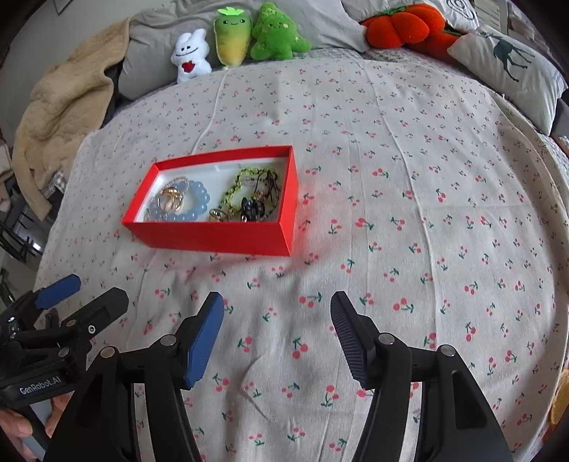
[INFO] the spot at <132, 227> camera distance: 20.2 cm.
[INFO] the spot at <341, 407> camera distance: 12.1 cm.
[INFO] the spot at <285, 361> camera distance: 15.4 cm.
[INFO] the spot at <156, 200> camera distance: 22.4 cm.
[INFO] the spot at <371, 284> camera distance: 17.4 cm.
[INFO] the spot at <195, 358> camera distance: 6.6 cm.
[INFO] the spot at <371, 284> distance from the spot at <285, 361>: 9.6 cm.
[INFO] d(the spot at <160, 288>, the spot at <195, 358>): 17.6 cm.
